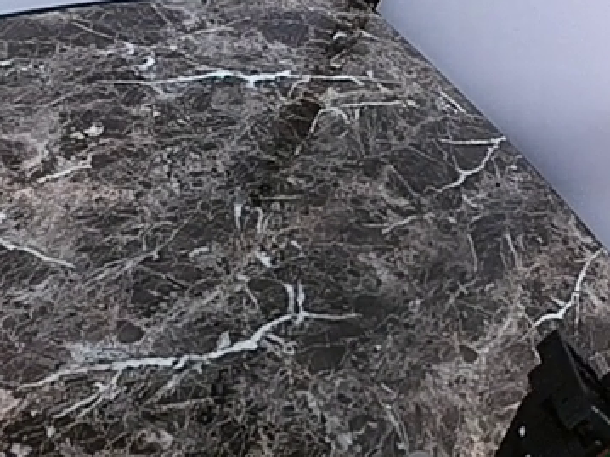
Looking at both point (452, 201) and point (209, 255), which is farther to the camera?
point (452, 201)

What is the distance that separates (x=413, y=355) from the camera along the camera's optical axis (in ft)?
1.318

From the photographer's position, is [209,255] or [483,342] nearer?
[209,255]

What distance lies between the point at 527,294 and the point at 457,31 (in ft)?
1.364

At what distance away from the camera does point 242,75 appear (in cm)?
53.5

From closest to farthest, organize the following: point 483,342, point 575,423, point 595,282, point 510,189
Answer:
point 575,423
point 483,342
point 595,282
point 510,189

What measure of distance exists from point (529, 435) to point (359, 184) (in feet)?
1.026

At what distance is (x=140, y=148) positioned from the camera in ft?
1.408

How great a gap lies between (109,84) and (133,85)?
2.1 centimetres

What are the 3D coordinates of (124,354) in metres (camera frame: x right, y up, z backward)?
(-0.105, -0.072, -0.323)

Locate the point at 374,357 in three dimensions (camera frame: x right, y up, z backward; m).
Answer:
(0.047, -0.088, -0.388)

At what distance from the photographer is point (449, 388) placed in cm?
39.5

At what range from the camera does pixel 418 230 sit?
0.490 m

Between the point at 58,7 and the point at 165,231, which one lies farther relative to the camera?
the point at 58,7

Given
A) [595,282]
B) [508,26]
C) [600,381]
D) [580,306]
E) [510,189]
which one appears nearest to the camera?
[600,381]

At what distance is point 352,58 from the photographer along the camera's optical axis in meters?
0.634

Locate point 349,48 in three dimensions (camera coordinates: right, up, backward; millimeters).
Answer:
(49, 207, -649)

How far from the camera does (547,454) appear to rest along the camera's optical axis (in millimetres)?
194

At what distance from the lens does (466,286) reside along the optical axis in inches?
18.44

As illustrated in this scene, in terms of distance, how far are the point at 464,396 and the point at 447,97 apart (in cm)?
39.1

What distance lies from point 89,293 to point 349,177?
247 millimetres

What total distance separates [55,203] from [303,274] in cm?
18.0

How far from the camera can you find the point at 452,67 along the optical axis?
770 mm
